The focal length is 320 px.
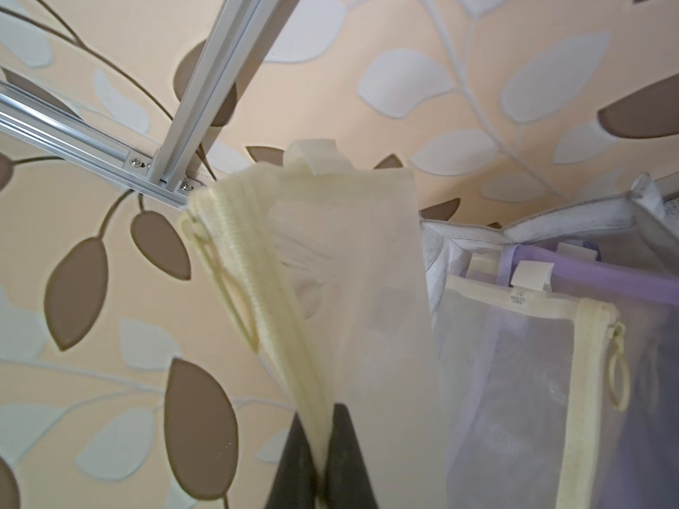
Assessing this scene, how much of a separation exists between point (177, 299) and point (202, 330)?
0.155 feet

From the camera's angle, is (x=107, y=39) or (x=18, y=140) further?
(x=18, y=140)

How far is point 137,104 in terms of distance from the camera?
1.060 feet

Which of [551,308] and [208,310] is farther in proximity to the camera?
[208,310]

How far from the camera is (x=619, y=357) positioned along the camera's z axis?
0.490ft

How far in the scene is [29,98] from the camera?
32.2 cm

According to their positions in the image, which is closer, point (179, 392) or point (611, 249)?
point (611, 249)

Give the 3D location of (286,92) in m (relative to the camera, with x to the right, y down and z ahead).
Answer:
(-0.051, -0.146, 0.298)

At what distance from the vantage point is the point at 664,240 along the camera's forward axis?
0.506 feet

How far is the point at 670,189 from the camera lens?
1.117 ft

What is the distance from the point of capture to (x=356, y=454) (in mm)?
75

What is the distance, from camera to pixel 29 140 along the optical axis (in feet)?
1.10

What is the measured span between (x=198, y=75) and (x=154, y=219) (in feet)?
0.70

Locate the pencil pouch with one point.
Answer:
(342, 304)

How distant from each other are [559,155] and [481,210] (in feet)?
0.35

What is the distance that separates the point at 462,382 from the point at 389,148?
22.7 cm

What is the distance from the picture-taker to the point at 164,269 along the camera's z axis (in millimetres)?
391

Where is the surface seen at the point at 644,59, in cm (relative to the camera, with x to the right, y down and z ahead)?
(23.7, -14.4, 25.7)
